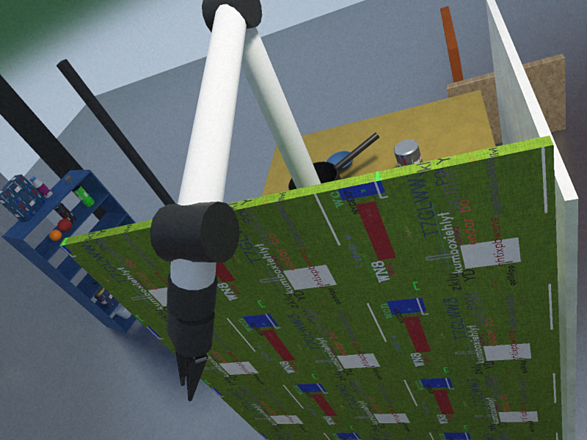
camera to pixel [381, 298] distance pls
0.83 m.
How far away does pixel [414, 162] sit from the point where this was shot?
1.38 m.
distance from camera to pixel [97, 200]?
2.65 m.
So how far away from us is pixel [207, 168] in this picture?
0.62 m.
Need to know the nearer one: pixel [138, 366] or pixel [327, 164].
Pixel [327, 164].
Distance of pixel [552, 267] from the lens?
0.71 m.
How far is pixel [552, 267] from pixel [327, 164]?
0.90 m.
In three-dimensional space, how far apart are pixel [207, 168] and pixel [414, 162]?
0.91 m.
